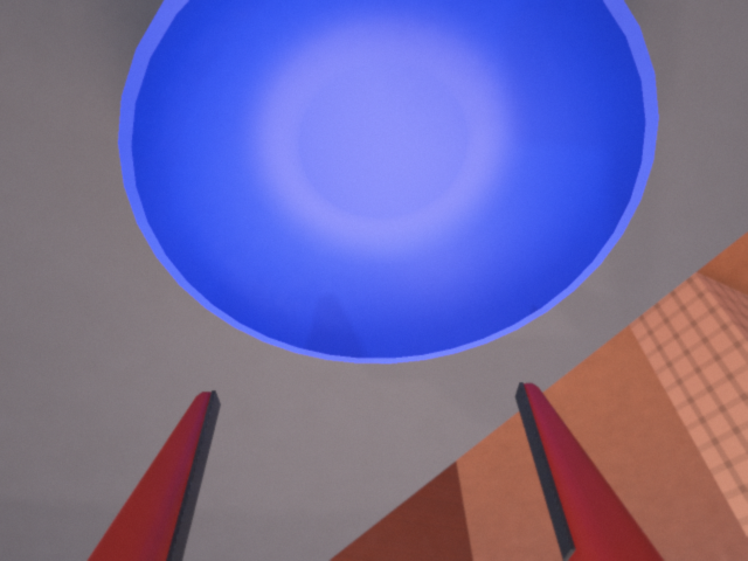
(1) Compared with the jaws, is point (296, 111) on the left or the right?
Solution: In the photo, point (296, 111) is found to the left of the gripper.
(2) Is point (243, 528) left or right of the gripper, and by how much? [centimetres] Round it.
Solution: The TCP must translate sideways to align with point (243, 528), by 10 centimetres to the left.
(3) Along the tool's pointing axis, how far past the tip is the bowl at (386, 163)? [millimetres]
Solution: To be level with the bowl at (386, 163), the gripper must still advance 80 millimetres.
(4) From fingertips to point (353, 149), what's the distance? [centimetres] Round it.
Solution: Distance from the claw tips to point (353, 149) is estimated at 8 centimetres.
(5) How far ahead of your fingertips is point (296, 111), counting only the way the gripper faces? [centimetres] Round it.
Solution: Moving straight along its axis, the tool tip reaches the level of point (296, 111) after 8 centimetres.
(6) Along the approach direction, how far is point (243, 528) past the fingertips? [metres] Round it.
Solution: Looking down the gripper's axis, the fingertips are behind point (243, 528) by 0.10 metres.
